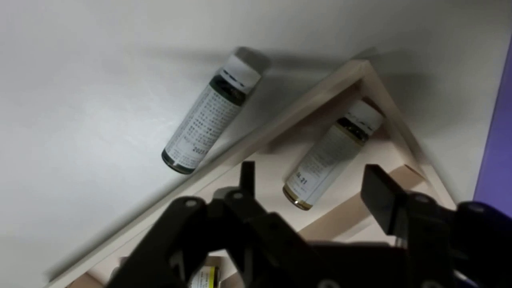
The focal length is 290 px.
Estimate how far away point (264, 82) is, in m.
0.19
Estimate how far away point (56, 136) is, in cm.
19.3
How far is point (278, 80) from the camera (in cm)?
18.9
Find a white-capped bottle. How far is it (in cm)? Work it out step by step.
Position in the image: (329, 156)
Endpoints: (291, 201), (371, 107)
Apparent span = √((371 - 291)² + (201 - 107)²) = 123 px
Real span ≈ 7.8 cm
Depth = focal length · real span / apparent span = 290 · 7.8 / 123 = 18.4 cm
